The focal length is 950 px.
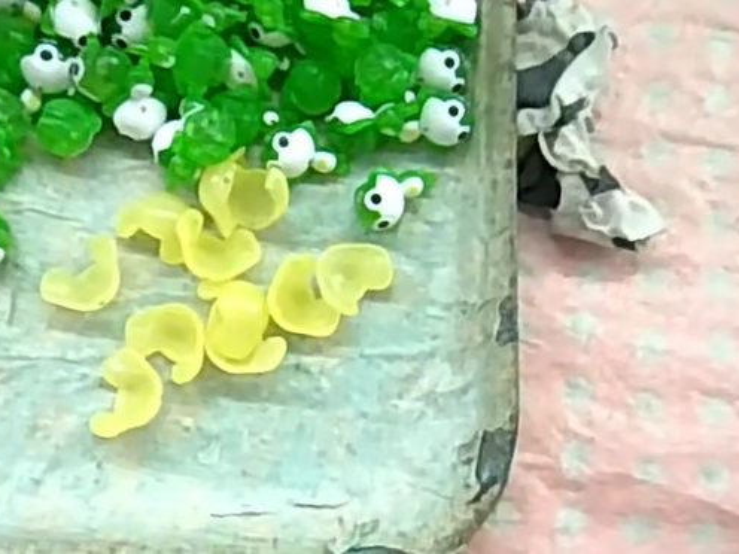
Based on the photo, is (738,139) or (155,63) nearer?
(155,63)

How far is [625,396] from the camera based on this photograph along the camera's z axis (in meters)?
0.283

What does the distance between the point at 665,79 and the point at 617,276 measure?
2.58 inches

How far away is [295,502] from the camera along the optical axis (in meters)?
0.258

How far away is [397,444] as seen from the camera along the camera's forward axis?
0.871 ft

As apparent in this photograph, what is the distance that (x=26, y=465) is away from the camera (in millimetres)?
253

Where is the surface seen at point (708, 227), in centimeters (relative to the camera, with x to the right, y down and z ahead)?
(10.5, -1.5, 29.7)

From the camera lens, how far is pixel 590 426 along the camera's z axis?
0.281m

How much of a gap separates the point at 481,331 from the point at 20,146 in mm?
140

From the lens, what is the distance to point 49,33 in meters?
0.263

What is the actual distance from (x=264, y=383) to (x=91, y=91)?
93mm

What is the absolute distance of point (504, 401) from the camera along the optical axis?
25.6 centimetres

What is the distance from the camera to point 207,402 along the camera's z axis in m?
0.263

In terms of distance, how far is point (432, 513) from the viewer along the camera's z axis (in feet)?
0.827

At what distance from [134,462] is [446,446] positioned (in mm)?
85

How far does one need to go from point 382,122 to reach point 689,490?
140 mm

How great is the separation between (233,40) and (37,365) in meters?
0.105

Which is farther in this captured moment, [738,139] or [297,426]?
[738,139]

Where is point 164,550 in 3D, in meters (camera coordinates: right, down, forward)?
(-0.051, 0.069, 0.238)

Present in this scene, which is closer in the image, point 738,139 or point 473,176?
point 473,176

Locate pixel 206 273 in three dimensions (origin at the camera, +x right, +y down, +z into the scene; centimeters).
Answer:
(-4.5, -0.1, 26.2)
